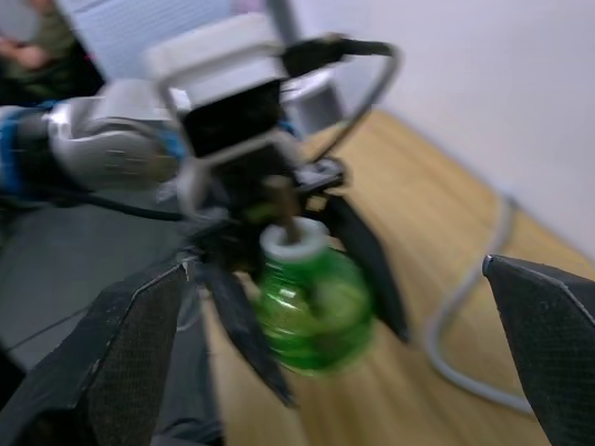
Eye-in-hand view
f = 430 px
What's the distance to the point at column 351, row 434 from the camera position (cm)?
Maybe 28.3 cm.
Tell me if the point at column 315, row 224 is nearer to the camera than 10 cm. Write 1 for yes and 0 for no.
0
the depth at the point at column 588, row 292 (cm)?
The camera is 7.3 cm from the point at column 588, row 292.
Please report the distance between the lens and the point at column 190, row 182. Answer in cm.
Around 20.4 cm.
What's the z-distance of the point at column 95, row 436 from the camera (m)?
Looks like 0.061 m.
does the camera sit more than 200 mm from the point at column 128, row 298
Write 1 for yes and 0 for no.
0
